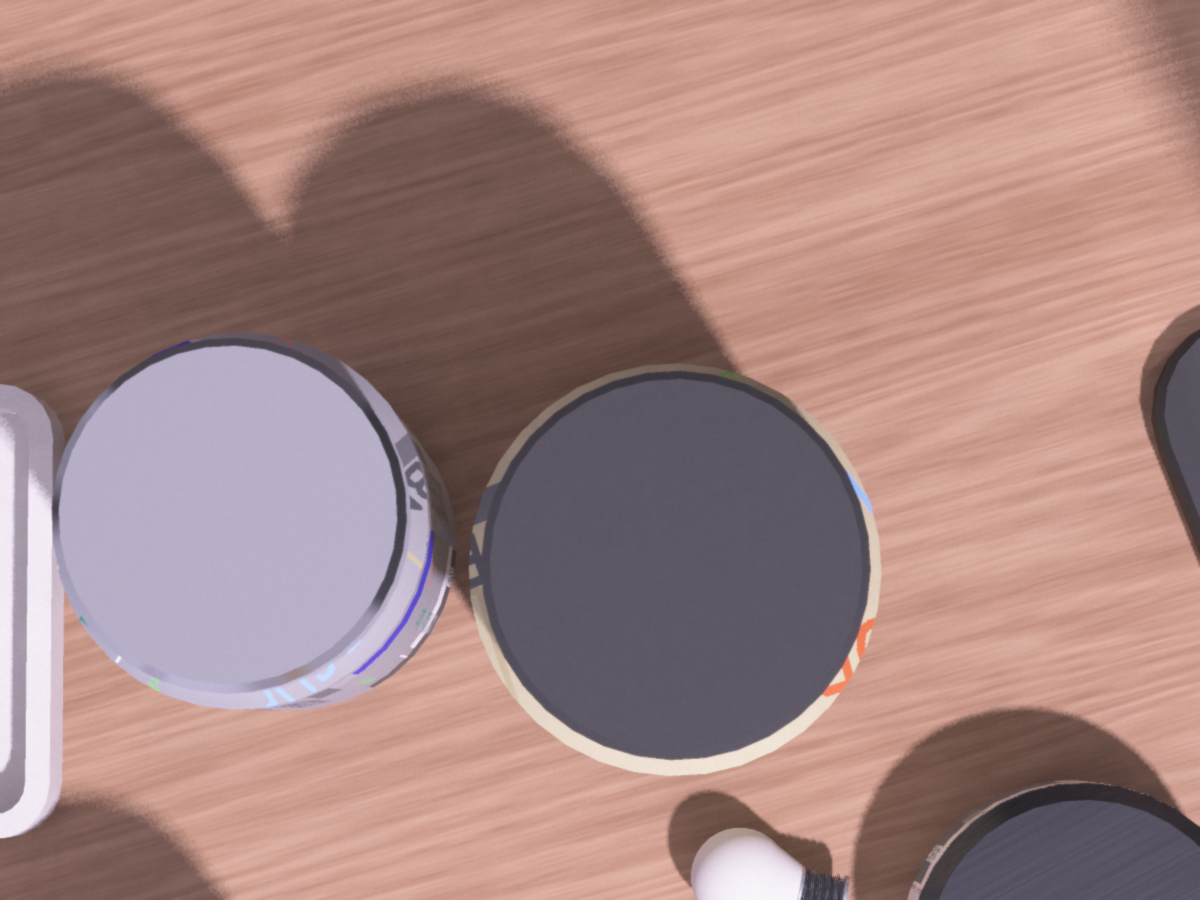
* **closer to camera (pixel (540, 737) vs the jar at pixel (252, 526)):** The jar at pixel (252, 526).
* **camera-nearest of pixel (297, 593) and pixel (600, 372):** Pixel (297, 593).
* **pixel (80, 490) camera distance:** 65.8 cm.
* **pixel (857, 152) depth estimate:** 79.4 cm.
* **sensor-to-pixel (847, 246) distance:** 79.2 cm.
